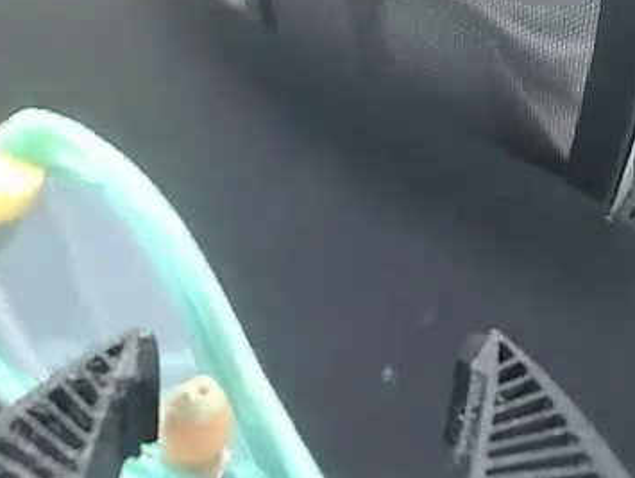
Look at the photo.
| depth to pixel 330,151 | 50.1 cm. |
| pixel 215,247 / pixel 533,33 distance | 26.0 cm. |
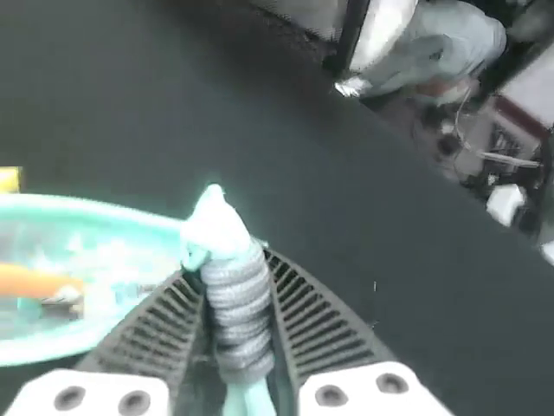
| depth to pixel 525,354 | 37.3 cm. |
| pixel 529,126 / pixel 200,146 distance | 168.4 cm. |
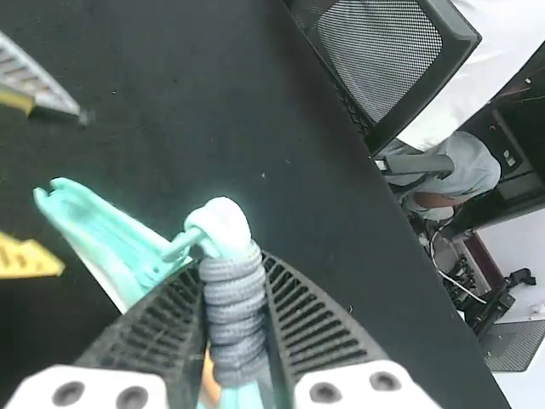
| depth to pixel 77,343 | 30.8 cm. |
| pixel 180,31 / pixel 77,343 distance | 37.3 cm. |
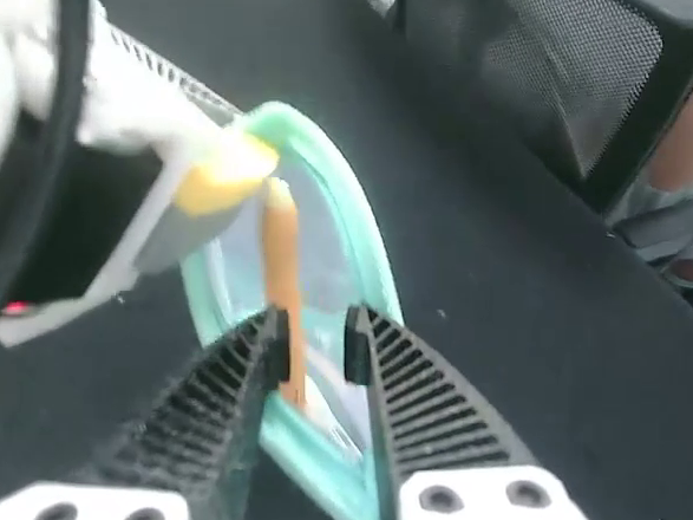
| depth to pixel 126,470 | 8.3 cm. |
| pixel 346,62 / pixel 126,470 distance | 46.0 cm. |
